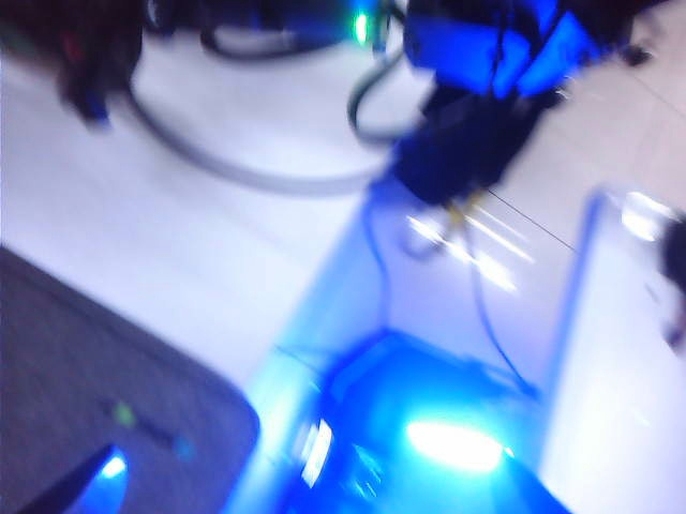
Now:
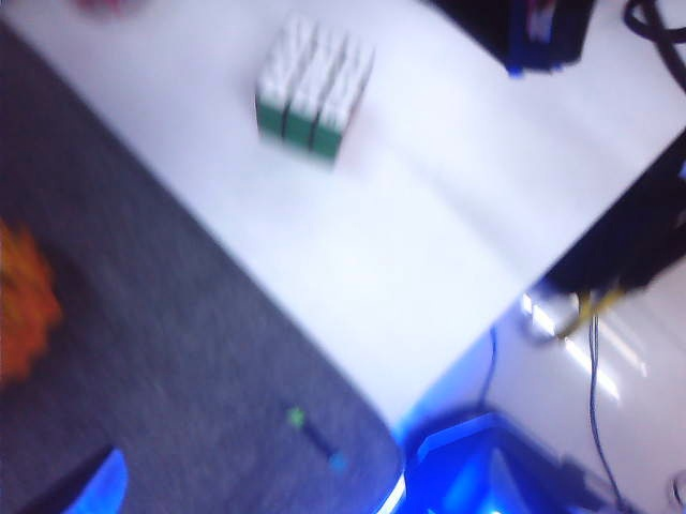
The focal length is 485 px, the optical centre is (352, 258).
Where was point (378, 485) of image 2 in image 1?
[235, 454]
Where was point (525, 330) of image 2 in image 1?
[411, 251]
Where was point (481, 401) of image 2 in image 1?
[385, 326]
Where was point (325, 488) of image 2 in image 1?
[174, 477]
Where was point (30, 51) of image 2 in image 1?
out of view
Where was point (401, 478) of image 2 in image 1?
[259, 438]
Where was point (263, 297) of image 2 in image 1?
[51, 290]
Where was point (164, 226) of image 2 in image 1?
out of view
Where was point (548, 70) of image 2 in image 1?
moved
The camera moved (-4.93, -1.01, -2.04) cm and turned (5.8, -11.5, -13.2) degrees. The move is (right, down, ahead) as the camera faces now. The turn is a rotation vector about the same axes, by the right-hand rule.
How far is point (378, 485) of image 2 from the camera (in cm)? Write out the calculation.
In image 1: (235, 454)
Lens distortion: small
With the camera's turn undone = (235, 454) rotated by (-5.8, 11.5, 13.2) degrees = (284, 483)
Parallax in x = 284 − 378 = -94 px
Pixels from centre = 284 − 352 = -68 px
Depth = (focal length × move right − pixels from centre × move ahead) ÷ parallax = (485 × (-4.93) − (-68) × (-2.04)) ÷ (-94) = (-2391.05 − 138.72) ÷ (-94) = -2529.77 ÷ (-94) = 26.9 cm
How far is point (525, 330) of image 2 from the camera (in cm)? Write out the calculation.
In image 1: (411, 251)
Lens distortion: small
With the camera's turn undone = (411, 251) rotated by (-5.8, 11.5, 13.2) degrees = (508, 327)
Parallax in x = 508 − 525 = -17 px
Pixels from centre = 508 − 352 = 156 px
Depth = (focal length × move right − pixels from centre × move ahead) ÷ parallax = (485 × (-4.93) − 156 × (-2.04)) ÷ (-17) = (-2391.05 − (-318.24)) ÷ (-17) = -2072.81 ÷ (-17) = 121.9 cm
